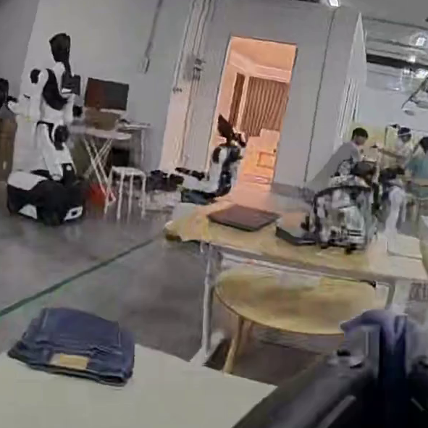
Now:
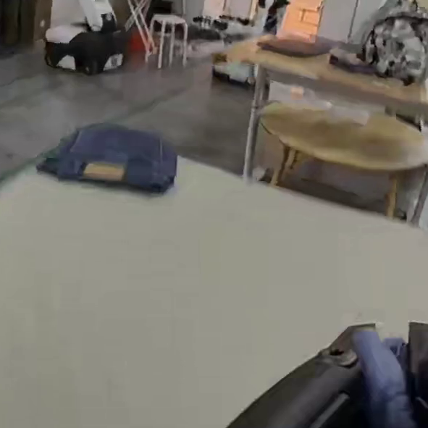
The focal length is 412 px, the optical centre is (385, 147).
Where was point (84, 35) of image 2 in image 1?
[45, 184]
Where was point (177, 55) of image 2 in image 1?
[136, 207]
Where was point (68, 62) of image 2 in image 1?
[30, 211]
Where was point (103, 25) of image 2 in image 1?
[63, 175]
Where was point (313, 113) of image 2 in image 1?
[265, 279]
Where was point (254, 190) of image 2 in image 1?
[208, 375]
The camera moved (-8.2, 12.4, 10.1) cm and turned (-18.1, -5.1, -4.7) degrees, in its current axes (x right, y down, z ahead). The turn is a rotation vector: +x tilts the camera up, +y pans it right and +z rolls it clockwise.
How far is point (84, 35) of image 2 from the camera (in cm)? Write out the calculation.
In image 1: (45, 184)
Lens distortion: too large to triangulate
Depth ≈ 263.8 cm
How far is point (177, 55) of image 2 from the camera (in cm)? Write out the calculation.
In image 1: (136, 207)
Lens distortion: too large to triangulate
Depth ≈ 407.1 cm
